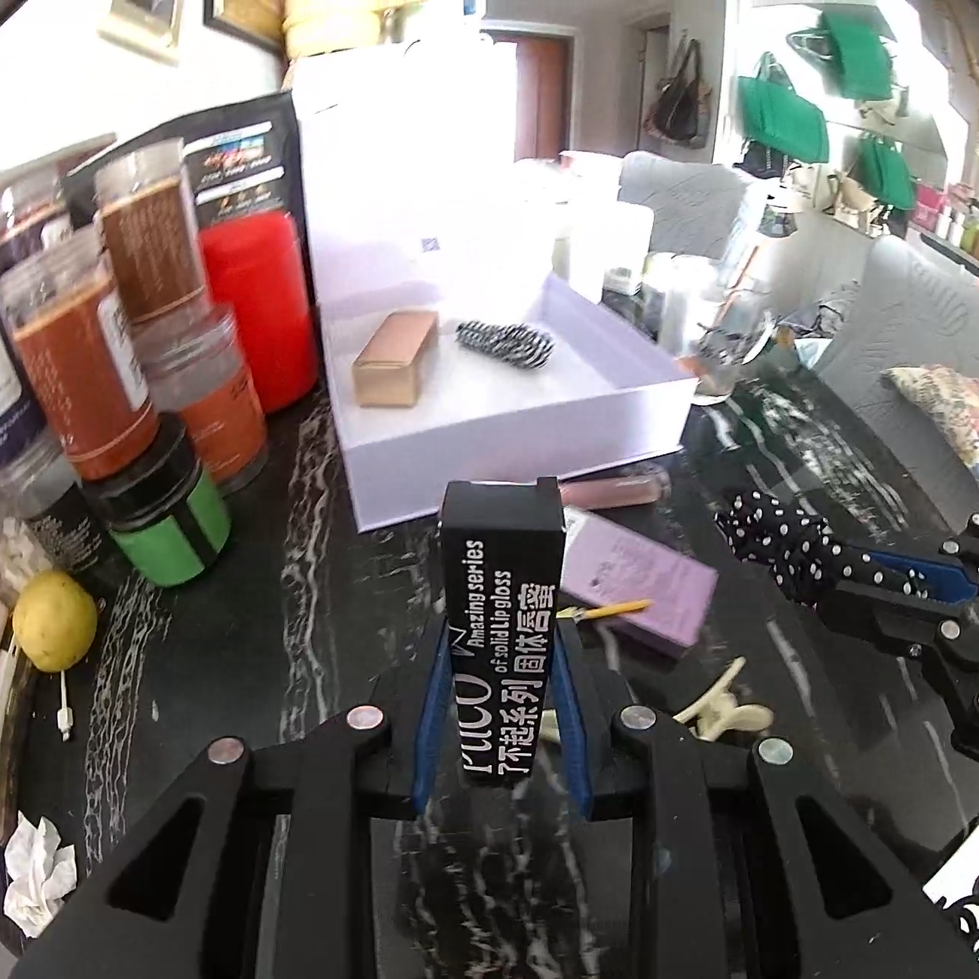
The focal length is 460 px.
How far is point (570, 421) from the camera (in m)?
0.257
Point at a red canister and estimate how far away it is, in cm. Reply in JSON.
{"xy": [253, 256], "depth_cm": 24.9}
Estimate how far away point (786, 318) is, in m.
1.680
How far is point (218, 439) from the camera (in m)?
0.247
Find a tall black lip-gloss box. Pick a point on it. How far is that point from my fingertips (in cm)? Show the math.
Where the fingertips would meet: pixel (494, 630), depth ≈ 13.1 cm
Tall black lip-gloss box: pixel (499, 532), depth ≈ 9.0 cm
Forward = object depth - fingertip depth = 9.0 - 13.1 = -4.1 cm
Right of the fingertips ≈ 0.1 cm
Down from the fingertips ≈ -3.0 cm
Distance = sqrt(forward^2 + right^2 + down^2) = sqrt((-4.1)^2 + 0.1^2 + (-3.0)^2) = 5.1 cm
